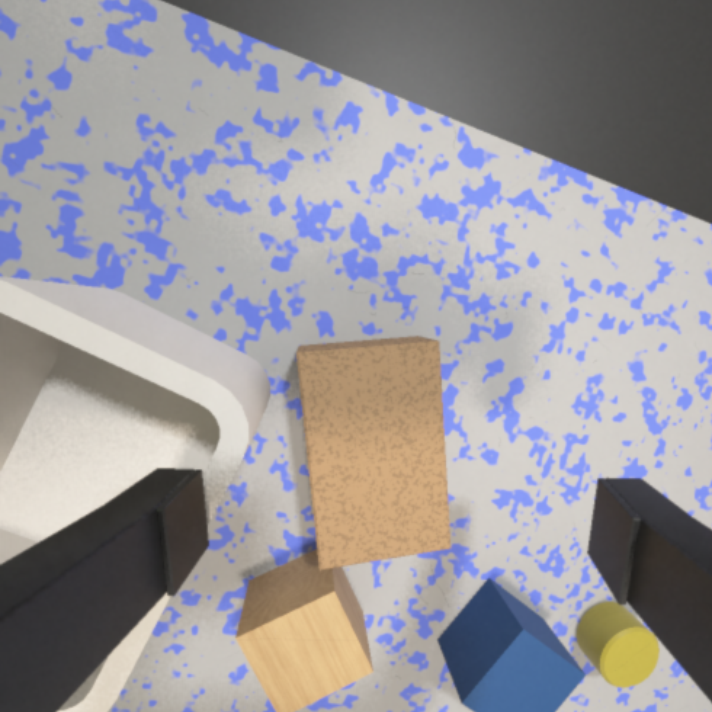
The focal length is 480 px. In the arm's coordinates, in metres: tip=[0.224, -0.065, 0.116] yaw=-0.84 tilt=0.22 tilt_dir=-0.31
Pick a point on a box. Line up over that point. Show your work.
Box: pixel (375, 448)
Spot straight below the gripper: (375, 456)
Offset right in the image ≈ 0.000 m
Offset up in the image ≈ 0.003 m
Image right, in the arm's axes = (cos(yaw), sin(yaw)) = (cos(-0.84), sin(-0.84)) = (0.667, -0.745)
Image up, in the arm's axes = (-sin(yaw), cos(yaw)) = (0.745, 0.667)
Move = offset right · image right + offset up · image up = 0.000 · (0.667, -0.745) + 0.003 · (0.745, 0.667) = (0.002, 0.002) m
Target = tip + move = (0.224, -0.065) + (0.002, 0.002) = (0.226, -0.063) m
Length of the move = √(0.002² + 0.002²) = 0.003 m
Lined up before the move (within 0.02 m)? 0.003 < 0.02, so yes
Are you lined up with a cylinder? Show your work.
Cylinder: pixel (618, 644)
Spot straight below the gripper: (375, 456)
Offset right in the image ≈ 0.106 m
Offset up in the image ≈ -0.091 m
Image right, in the arm's axes = (cos(yaw), sin(yaw)) = (cos(-0.84), sin(-0.84)) = (0.667, -0.745)
Image up, in the arm's axes = (-sin(yaw), cos(yaw)) = (0.745, 0.667)
Move = offset right · image right + offset up · image up = 0.106 · (0.667, -0.745) + (-0.091) · (0.745, 0.667) = (0.003, -0.140) m
Target = tip + move = (0.224, -0.065) + (0.003, -0.140) = (0.227, -0.205) m
Length of the move = √(0.003² + (-0.140)²) = 0.140 m
Lined up (within 0.02 m)? 0.140 ≥ 0.02, so no
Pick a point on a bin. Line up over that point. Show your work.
Bin: pixel (109, 426)
Spot straight below the gripper: (375, 456)
Offset right in the image ≈ -0.090 m
Offset up in the image ≈ 0.005 m
Image right, in the arm's axes = (cos(yaw), sin(yaw)) = (cos(-0.84), sin(-0.84)) = (0.667, -0.745)
Image up, in the arm's axes = (-sin(yaw), cos(yaw)) = (0.745, 0.667)
Move = offset right · image right + offset up · image up = -0.090 · (0.667, -0.745) + 0.005 · (0.745, 0.667) = (-0.056, 0.070) m
Target = tip + move = (0.224, -0.065) + (-0.056, 0.070) = (0.168, 0.005) m
Length of the move = √((-0.056)² + 0.070²) = 0.090 m
Lined up before the move (within 0.02 m)? 0.090 ≥ 0.02, so no
